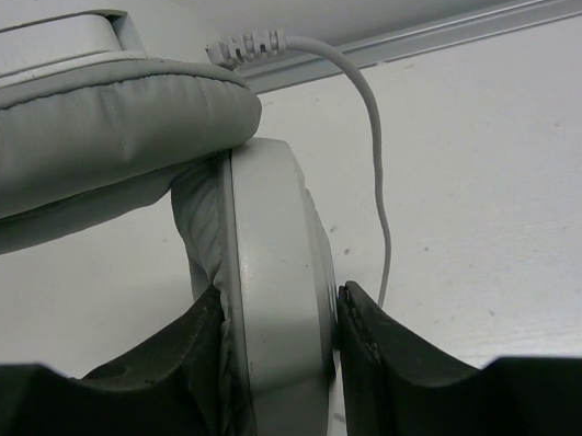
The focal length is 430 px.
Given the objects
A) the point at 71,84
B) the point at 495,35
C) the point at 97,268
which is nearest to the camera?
the point at 71,84

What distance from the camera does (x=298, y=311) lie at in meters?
0.11

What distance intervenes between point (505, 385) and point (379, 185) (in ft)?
1.26

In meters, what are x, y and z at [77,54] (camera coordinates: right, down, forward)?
(-0.054, -0.042, 0.109)

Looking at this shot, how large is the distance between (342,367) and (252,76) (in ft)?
1.53

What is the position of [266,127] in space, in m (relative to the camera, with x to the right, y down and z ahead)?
(-0.027, -0.101, 0.482)

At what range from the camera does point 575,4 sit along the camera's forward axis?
0.43 m

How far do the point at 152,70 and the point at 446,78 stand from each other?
395mm

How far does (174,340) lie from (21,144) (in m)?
0.06

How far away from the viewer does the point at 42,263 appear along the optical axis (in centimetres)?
50.4

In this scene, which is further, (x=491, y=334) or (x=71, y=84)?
(x=491, y=334)

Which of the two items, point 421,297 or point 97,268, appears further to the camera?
point 97,268

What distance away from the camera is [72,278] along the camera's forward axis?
0.48m

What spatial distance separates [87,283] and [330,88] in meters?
0.34

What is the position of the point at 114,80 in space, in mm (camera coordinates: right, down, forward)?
(-42, -33, 103)

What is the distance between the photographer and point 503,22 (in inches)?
17.82

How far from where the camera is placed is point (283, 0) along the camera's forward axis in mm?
478

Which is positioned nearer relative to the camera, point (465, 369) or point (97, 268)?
point (465, 369)

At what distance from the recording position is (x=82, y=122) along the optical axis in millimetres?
98

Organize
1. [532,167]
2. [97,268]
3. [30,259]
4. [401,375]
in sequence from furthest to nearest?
[30,259]
[97,268]
[532,167]
[401,375]

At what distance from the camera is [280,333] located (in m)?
0.11

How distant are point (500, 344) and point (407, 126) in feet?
0.72

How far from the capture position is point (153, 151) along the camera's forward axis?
4.31 inches
